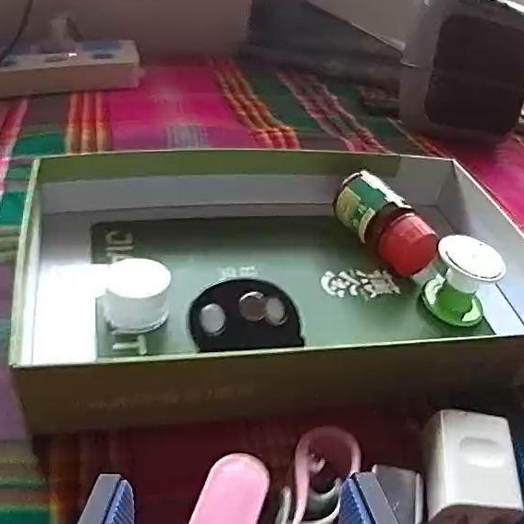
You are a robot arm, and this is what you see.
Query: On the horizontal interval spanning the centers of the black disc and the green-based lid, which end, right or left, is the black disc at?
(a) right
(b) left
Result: (b) left
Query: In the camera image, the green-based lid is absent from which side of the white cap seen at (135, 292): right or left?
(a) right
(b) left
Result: (b) left
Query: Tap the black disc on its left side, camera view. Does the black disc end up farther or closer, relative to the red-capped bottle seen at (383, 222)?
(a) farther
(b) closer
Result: (b) closer
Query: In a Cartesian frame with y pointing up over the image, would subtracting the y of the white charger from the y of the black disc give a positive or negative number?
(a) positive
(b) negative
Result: (a) positive
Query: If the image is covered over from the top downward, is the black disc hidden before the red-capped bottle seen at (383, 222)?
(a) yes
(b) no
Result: (b) no
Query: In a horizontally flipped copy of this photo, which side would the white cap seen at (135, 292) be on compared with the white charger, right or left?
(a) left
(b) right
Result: (b) right
